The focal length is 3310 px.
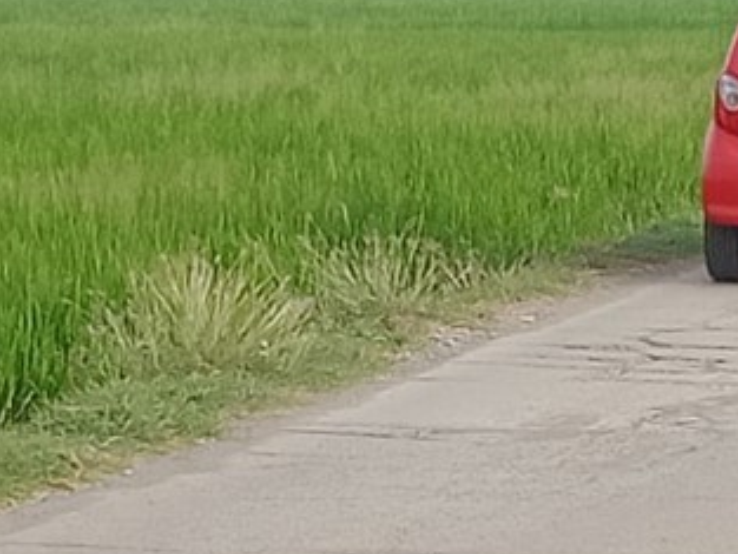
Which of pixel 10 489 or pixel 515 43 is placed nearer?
pixel 10 489

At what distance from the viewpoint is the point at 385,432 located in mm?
11802

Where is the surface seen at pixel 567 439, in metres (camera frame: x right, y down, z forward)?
(0.69, 0.57, 11.53)

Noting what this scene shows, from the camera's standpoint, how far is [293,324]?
13.7 metres

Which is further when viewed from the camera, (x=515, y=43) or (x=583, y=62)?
(x=515, y=43)

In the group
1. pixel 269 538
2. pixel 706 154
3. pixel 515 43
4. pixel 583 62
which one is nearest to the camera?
pixel 269 538

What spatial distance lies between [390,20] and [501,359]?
4657 cm

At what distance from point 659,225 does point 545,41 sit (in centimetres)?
2649

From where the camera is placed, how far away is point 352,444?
11.5 metres

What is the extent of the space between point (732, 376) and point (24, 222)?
3329mm

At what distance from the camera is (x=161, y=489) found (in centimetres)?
1059

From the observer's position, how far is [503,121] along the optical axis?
23.5 metres

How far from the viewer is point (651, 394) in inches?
500

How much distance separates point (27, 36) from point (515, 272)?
30.6 m

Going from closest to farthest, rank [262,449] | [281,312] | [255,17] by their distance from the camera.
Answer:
[262,449]
[281,312]
[255,17]

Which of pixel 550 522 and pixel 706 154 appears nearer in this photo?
pixel 550 522

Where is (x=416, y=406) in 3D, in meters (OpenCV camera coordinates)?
(0.18, 0.49, 12.52)

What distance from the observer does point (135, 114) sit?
2420cm

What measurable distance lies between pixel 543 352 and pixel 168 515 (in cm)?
437

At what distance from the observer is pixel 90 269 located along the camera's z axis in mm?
13673

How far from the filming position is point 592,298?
16.6 meters

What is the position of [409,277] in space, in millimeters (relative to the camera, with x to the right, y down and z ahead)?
(191, 0, 15780)

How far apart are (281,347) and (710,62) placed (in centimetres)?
2448
